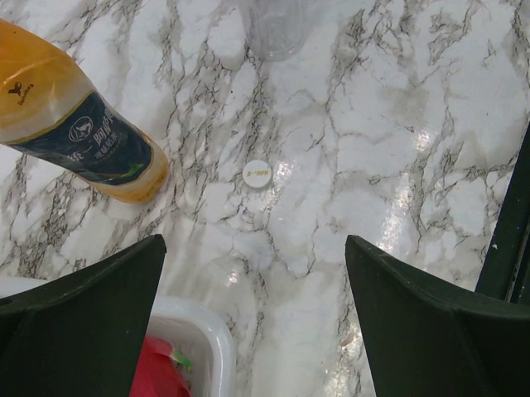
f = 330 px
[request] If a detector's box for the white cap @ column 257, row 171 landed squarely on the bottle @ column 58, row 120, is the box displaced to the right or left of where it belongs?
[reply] left
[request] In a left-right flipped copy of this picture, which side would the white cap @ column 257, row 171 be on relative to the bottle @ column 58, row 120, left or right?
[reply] left
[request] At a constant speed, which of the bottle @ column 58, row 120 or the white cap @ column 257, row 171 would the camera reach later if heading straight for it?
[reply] the white cap
